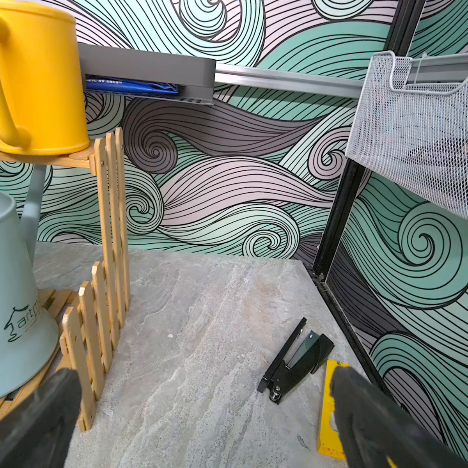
Before approaching the yellow can seen at (23, 49), the arm must first move 15.5 centimetres to the left and 11.7 centimetres up.
In this image, the depth of the yellow can seen at (23, 49) is roughly 22.6 centimetres.
